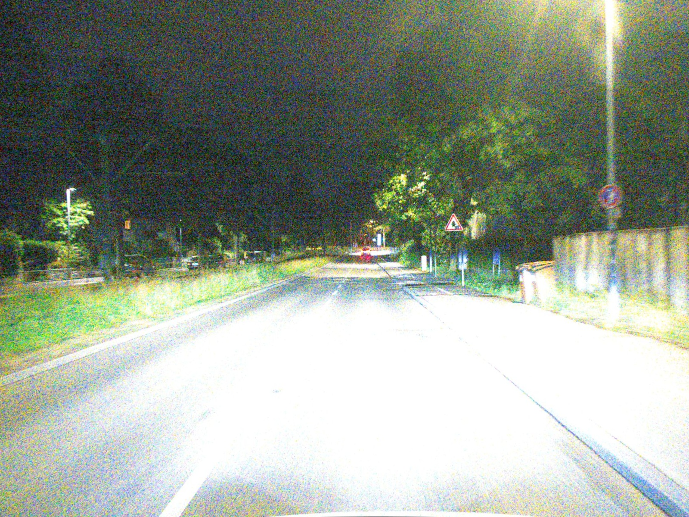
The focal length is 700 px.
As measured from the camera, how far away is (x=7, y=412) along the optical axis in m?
6.91

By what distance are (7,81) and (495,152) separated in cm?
1641

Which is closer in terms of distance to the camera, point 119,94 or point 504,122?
point 504,122

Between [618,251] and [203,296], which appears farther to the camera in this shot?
[203,296]

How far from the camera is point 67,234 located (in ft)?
174

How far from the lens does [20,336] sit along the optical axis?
1027 centimetres

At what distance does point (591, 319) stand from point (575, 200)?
10538 mm

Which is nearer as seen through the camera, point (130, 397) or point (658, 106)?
point (130, 397)

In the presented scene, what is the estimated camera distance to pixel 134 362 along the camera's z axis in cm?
1020

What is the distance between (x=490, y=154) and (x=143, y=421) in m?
18.7

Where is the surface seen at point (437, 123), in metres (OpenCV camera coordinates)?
(3.31, -4.59, 24.56)

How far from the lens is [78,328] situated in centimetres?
1191

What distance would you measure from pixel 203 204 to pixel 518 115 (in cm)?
4413

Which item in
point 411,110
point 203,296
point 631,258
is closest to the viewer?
point 631,258

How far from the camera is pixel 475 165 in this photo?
991 inches

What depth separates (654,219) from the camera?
73.2ft

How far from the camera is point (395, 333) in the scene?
45.3 feet

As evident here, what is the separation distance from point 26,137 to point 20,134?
0.86 ft

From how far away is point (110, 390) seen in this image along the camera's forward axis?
801 centimetres

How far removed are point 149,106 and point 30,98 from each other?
18457mm

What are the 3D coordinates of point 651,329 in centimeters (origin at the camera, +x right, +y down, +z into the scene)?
(517, 114, 1149)

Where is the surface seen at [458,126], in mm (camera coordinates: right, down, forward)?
(4519, -4970, 27364)

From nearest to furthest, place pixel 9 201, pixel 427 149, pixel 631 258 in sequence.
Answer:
pixel 631 258 < pixel 427 149 < pixel 9 201
